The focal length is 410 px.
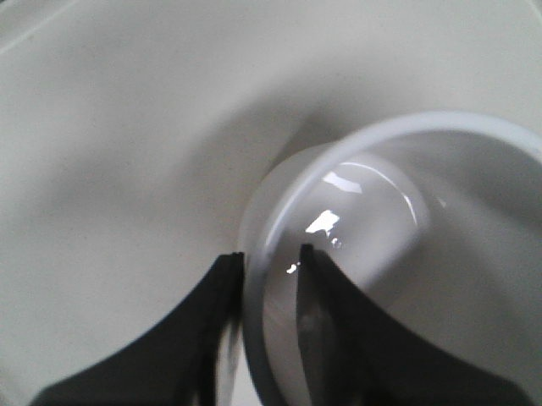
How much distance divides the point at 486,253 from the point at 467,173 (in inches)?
1.39

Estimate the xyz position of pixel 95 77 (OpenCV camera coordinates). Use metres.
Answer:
(-0.072, -0.044, 0.171)

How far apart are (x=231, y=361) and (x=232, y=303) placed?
0.016m

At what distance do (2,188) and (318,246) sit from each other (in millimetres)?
131

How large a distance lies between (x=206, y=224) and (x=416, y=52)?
123mm

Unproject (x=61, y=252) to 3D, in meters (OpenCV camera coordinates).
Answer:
(-0.085, 0.028, 0.169)

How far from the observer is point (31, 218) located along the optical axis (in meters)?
0.168

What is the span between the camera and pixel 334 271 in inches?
4.15

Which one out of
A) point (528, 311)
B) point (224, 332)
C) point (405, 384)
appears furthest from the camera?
point (528, 311)

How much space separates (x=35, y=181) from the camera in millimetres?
168

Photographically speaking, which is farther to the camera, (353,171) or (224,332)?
(353,171)

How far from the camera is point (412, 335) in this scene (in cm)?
7.6

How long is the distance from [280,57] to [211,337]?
136 millimetres

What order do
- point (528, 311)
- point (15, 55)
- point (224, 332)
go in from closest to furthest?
point (224, 332), point (528, 311), point (15, 55)

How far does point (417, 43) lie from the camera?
0.191 m

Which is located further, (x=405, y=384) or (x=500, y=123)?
(x=500, y=123)

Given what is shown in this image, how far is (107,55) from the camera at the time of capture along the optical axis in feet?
0.562

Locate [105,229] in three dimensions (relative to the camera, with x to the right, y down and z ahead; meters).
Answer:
(-0.068, 0.019, 0.172)

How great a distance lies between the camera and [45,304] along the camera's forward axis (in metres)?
0.169

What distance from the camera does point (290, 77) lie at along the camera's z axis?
0.600 ft

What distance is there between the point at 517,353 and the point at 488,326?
0.045ft

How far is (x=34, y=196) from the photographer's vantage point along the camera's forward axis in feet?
0.550

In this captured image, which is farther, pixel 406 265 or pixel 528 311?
pixel 406 265
